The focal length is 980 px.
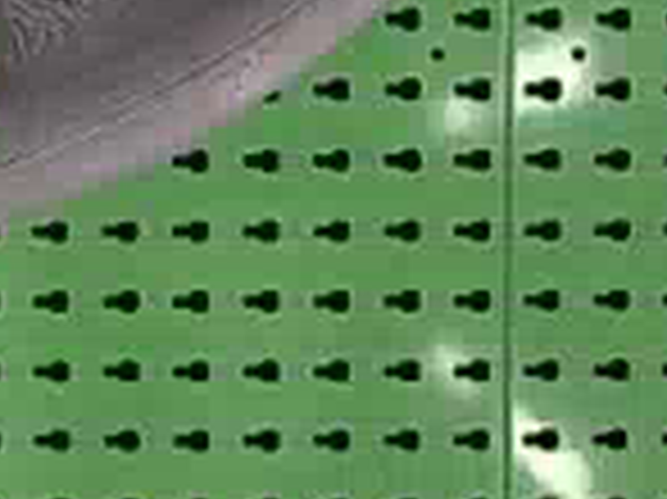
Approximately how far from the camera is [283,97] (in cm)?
69.1

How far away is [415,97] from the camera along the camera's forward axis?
2.312 feet

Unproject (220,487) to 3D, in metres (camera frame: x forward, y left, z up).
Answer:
(0.705, 0.084, -0.171)

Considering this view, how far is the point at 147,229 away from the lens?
0.686 meters

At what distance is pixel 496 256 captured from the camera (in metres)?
0.716

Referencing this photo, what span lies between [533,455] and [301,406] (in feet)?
0.556

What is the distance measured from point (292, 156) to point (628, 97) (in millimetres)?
244

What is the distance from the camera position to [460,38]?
2.305ft

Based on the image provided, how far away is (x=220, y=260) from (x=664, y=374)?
12.91 inches

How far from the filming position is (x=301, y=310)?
70.3cm

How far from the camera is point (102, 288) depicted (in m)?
0.685

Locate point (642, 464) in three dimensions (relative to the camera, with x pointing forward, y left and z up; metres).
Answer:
(0.738, -0.216, -0.153)

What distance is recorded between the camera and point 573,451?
73.2 cm

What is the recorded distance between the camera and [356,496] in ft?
2.351

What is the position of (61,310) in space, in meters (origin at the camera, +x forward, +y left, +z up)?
(0.686, 0.196, -0.044)

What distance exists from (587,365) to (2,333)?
1.371 feet

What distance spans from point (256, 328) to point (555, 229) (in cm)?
22.5

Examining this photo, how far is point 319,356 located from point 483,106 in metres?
0.211
